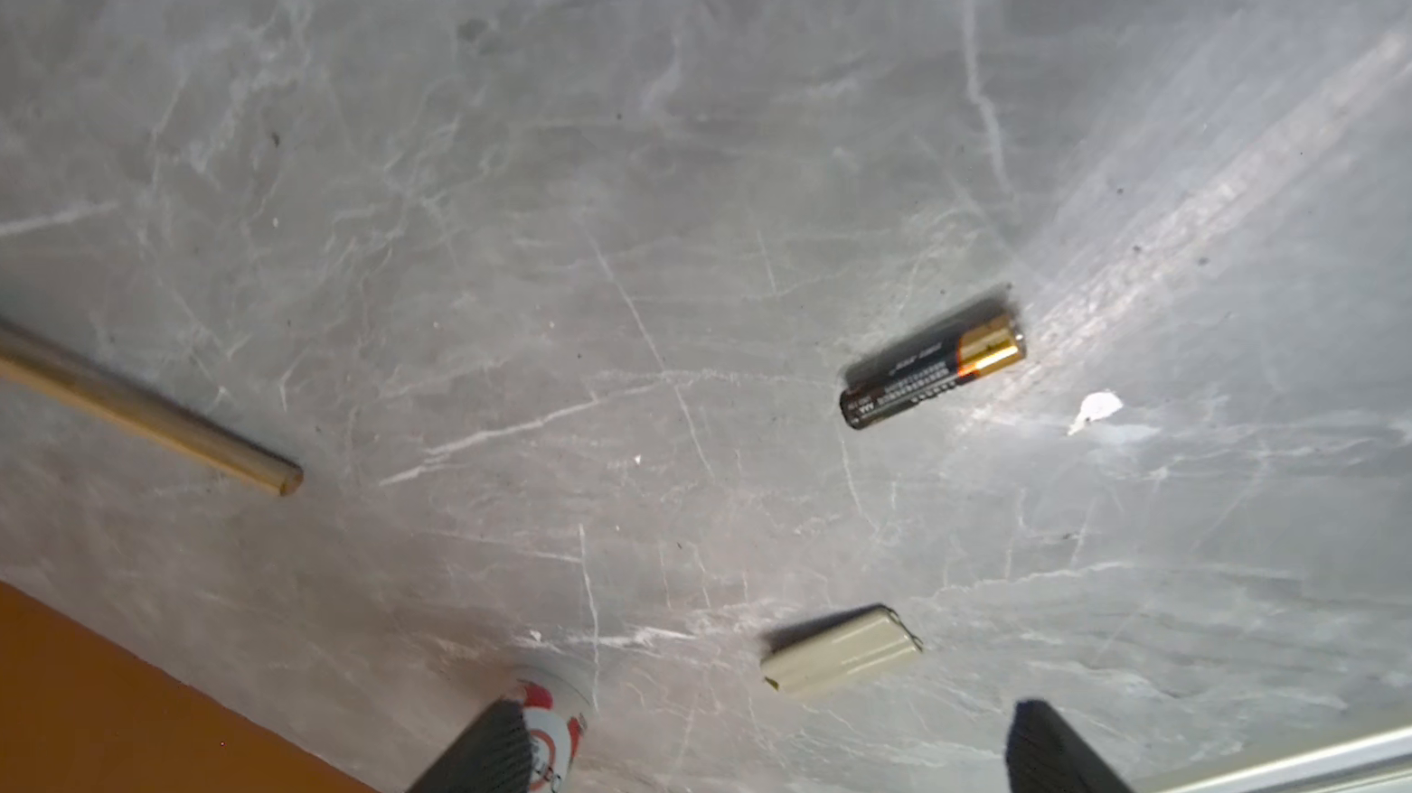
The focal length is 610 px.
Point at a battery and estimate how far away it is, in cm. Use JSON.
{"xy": [957, 355], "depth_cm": 13.3}
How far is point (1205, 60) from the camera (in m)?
0.099
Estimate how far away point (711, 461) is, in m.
0.182
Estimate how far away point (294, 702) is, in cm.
44.4
